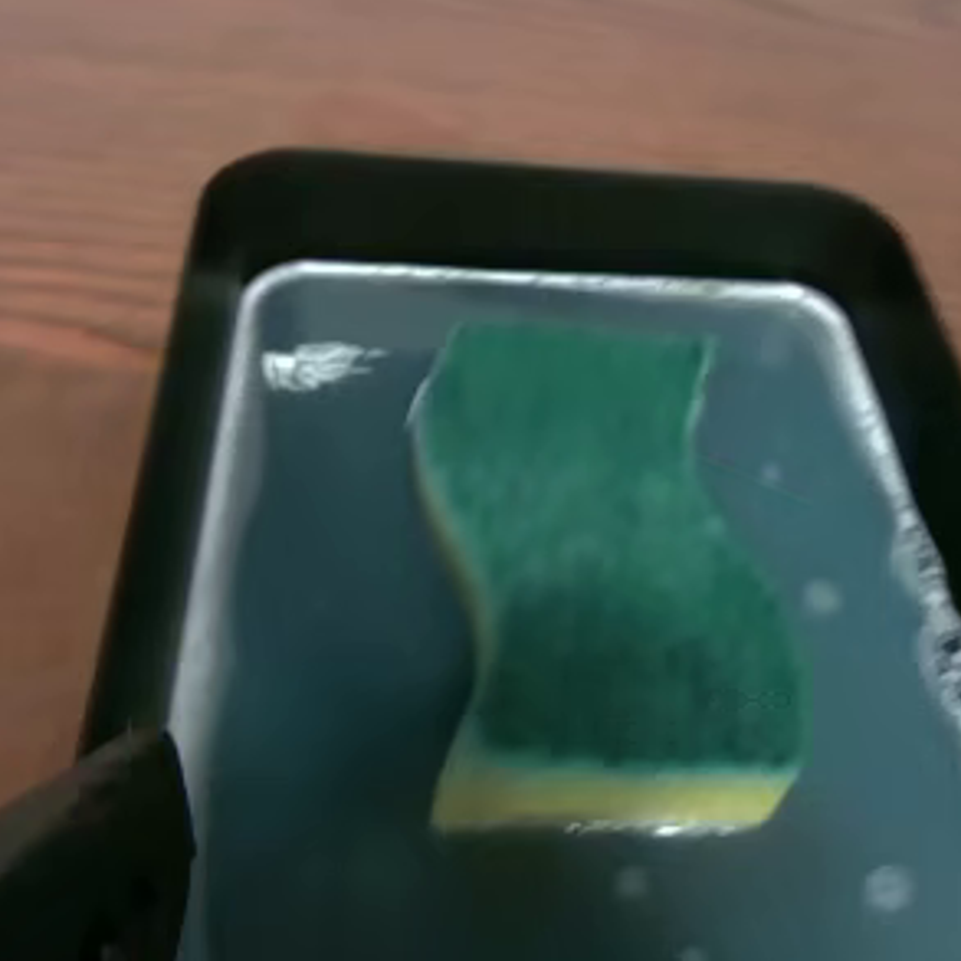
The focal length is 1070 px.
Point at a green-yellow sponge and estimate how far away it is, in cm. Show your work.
Location: (611, 575)
Edge pixels: (456, 585), (758, 568)
Size in the image = sqrt((758 - 456)^2 + (585 - 568)^2) = 302 px
Real size ≈ 6.5 cm
Depth = focal length * real size / size in the image = 1070 * 6.5 / 302 = 23.0 cm
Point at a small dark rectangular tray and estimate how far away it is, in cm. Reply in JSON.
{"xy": [182, 483], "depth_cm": 23.8}
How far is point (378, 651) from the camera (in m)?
0.226
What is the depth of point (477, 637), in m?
0.217
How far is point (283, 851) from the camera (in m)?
0.196
